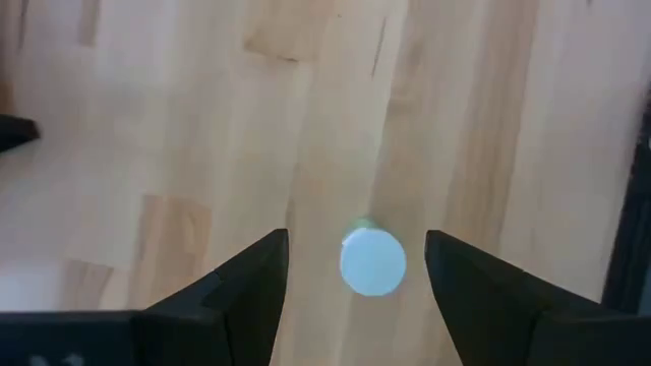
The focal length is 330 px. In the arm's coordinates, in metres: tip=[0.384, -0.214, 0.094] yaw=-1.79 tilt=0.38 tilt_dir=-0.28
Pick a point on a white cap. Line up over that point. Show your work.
White cap: pixel (371, 261)
Spot straight below the gripper: (352, 235)
Gap right in the picture ≈ 0.008 m
Gap up in the picture ≈ -0.010 m
Picture right, in the arm's axes = (cos(yaw), sin(yaw)) = (cos(-1.79), sin(-1.79)) = (-0.217, -0.976)
Picture up, in the arm's axes = (-sin(yaw), cos(yaw)) = (0.976, -0.217)
Move = gap right × picture right + gap up × picture up = 0.008 × (-0.217, -0.976) + (-0.010) × (0.976, -0.217) = (-0.011, -0.006) m
Goal = tip + move = (0.384, -0.214) + (-0.011, -0.006) = (0.373, -0.220) m
Distance to move = √((-0.011)² + (-0.006)²) = 0.013 m
Already lined up (within 0.02 m)? 0.013 < 0.02, so yes
